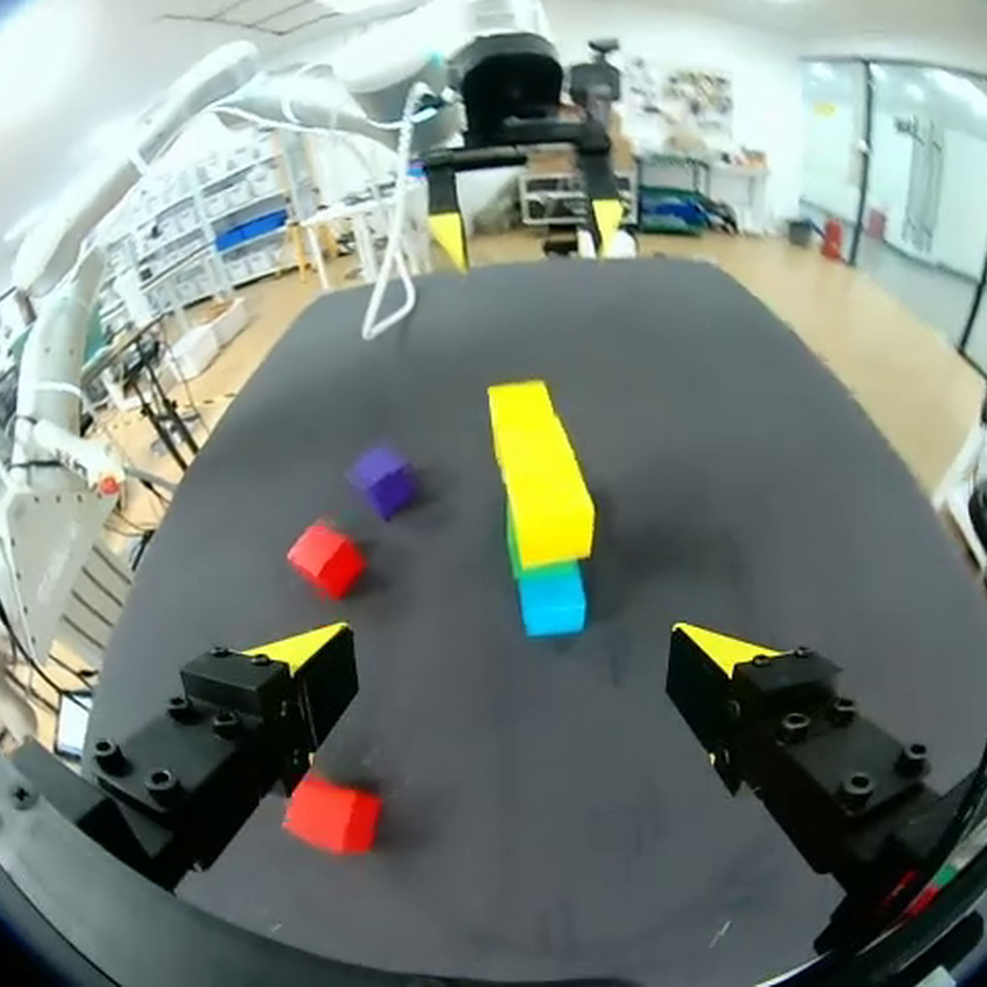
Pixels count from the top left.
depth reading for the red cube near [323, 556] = 23 centimetres.
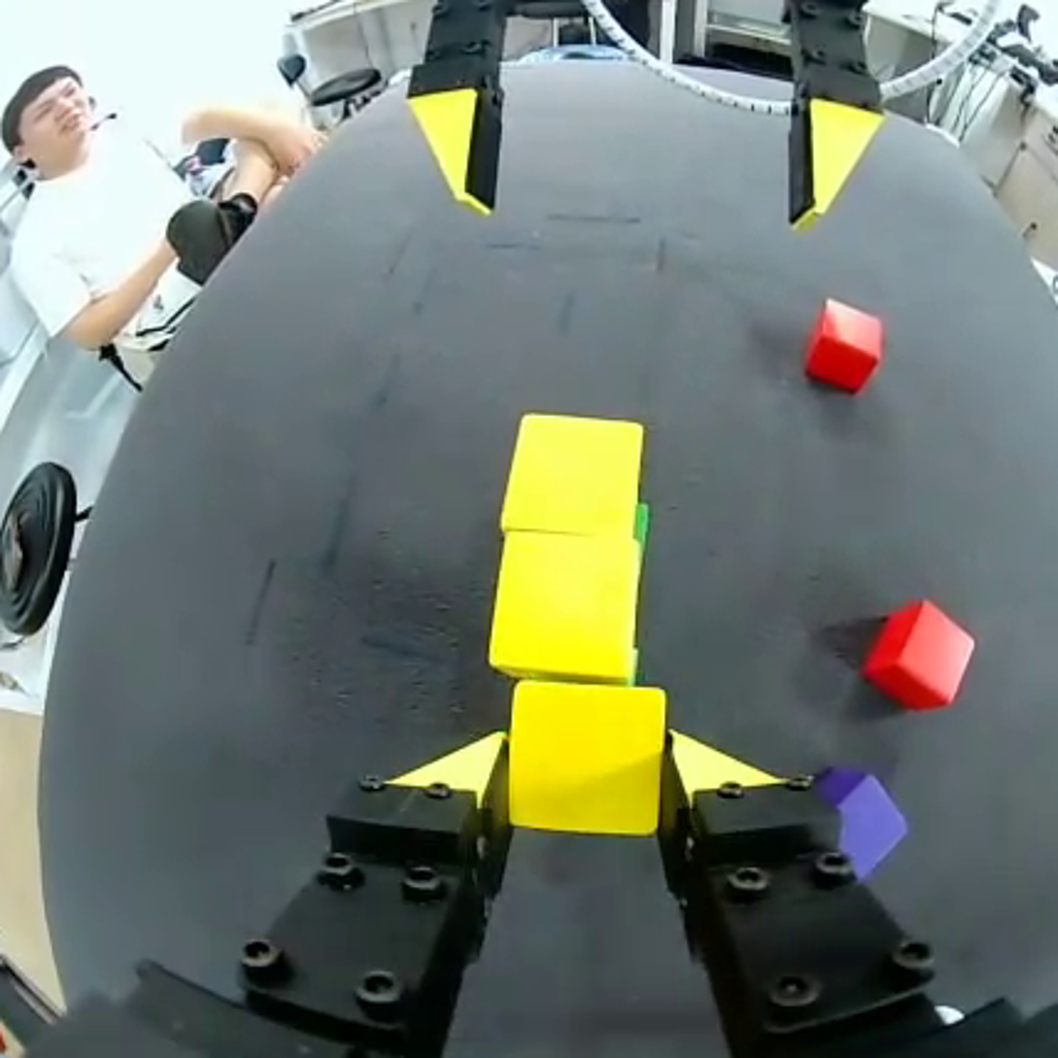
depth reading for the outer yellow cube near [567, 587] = 11 centimetres.
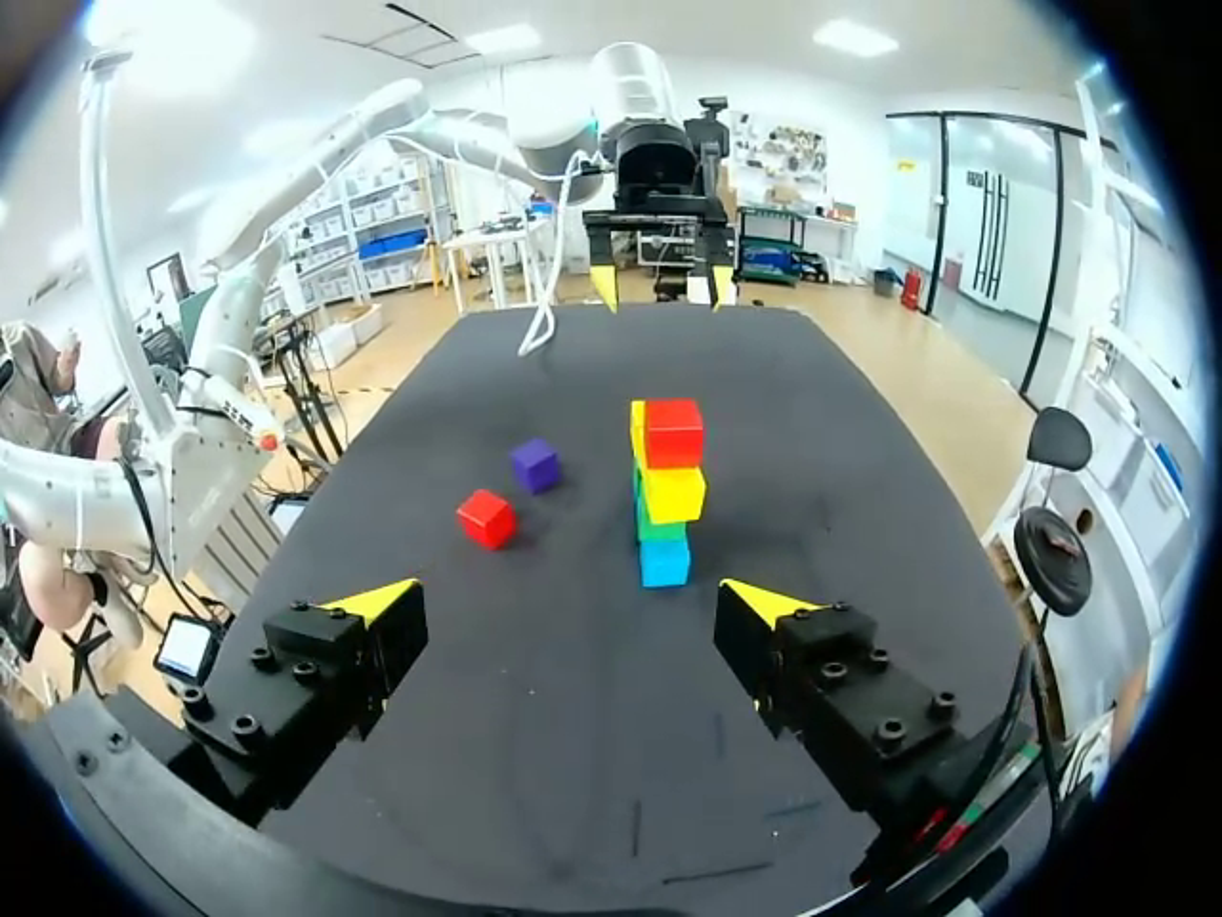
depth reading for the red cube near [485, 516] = 29 centimetres.
